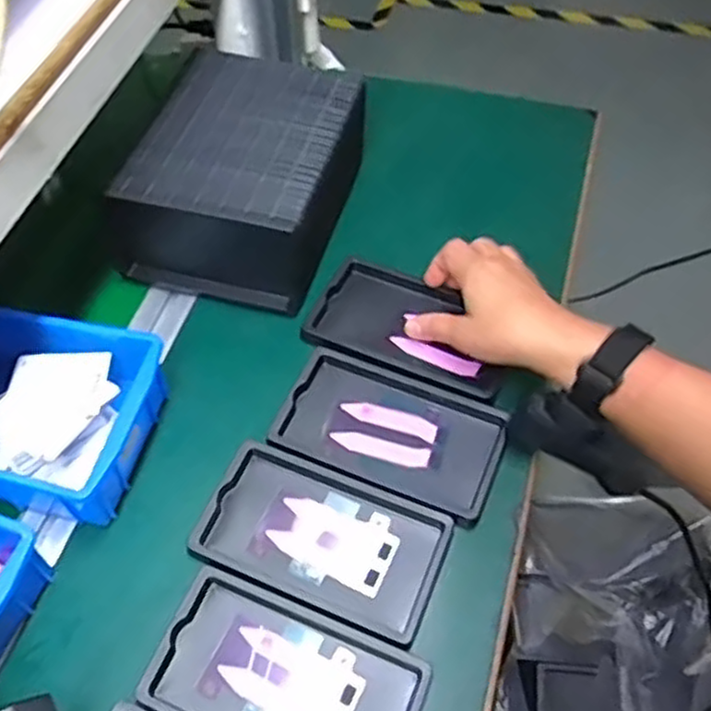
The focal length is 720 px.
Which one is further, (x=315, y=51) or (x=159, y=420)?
(x=315, y=51)

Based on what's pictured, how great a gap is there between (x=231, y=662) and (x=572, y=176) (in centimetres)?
54.6

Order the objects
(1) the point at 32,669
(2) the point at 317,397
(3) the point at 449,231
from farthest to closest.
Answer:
(3) the point at 449,231, (2) the point at 317,397, (1) the point at 32,669

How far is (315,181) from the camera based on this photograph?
1.854ft

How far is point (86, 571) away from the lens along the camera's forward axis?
1.548 feet

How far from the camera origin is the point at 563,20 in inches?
83.60

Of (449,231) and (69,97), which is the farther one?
(449,231)

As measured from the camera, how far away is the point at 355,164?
2.125 ft

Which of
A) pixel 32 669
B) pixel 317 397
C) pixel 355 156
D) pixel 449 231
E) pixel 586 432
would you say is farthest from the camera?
pixel 449 231

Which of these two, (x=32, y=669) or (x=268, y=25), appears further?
(x=268, y=25)

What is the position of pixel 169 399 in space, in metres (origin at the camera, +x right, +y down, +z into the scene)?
(-0.147, 0.035, 0.558)

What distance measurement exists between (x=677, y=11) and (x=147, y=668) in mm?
2639

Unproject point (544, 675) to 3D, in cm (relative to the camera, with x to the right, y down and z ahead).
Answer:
(19.9, 34.1, 77.0)

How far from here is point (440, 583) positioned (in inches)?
18.61

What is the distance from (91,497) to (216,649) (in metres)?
0.13

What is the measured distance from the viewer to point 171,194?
21.58 inches

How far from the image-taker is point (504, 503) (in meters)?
0.52

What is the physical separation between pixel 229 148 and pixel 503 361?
271mm

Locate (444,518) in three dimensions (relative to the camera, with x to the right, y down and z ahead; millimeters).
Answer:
(59, 111, 490)

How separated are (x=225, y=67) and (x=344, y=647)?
47.8 cm

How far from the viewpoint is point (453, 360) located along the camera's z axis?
0.57m

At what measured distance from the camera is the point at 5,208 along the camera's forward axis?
0.41m

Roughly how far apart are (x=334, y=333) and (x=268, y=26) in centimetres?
32.0
